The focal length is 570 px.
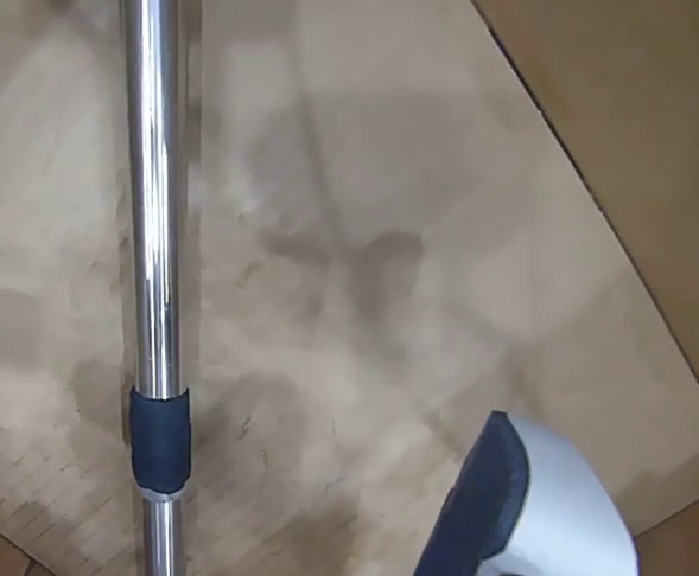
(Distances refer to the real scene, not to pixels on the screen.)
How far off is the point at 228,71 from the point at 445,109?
0.06 m

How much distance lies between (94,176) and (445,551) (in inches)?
5.19

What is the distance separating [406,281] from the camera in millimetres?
182

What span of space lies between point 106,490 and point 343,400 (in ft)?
0.29

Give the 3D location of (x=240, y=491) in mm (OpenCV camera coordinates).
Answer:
(-38, 73, 190)

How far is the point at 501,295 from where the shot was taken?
0.619 feet

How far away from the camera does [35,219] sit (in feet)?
0.51

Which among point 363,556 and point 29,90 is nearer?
point 29,90

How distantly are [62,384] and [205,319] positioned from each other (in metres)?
0.05

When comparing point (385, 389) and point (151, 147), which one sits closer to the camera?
point (151, 147)

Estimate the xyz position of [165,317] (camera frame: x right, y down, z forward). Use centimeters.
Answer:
(-5.2, 0.9, 15.6)

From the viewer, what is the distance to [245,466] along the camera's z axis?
0.616ft

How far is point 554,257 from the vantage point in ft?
0.62

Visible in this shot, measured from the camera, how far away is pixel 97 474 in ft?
0.59

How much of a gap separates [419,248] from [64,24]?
0.375 feet

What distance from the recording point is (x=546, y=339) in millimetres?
195

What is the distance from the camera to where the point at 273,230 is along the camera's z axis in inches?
6.70

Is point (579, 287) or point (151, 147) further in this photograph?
point (579, 287)

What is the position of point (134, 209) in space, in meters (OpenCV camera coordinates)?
(-0.057, -0.020, 0.150)

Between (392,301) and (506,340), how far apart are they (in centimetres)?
3.9

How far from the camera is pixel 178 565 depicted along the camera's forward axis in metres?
0.18
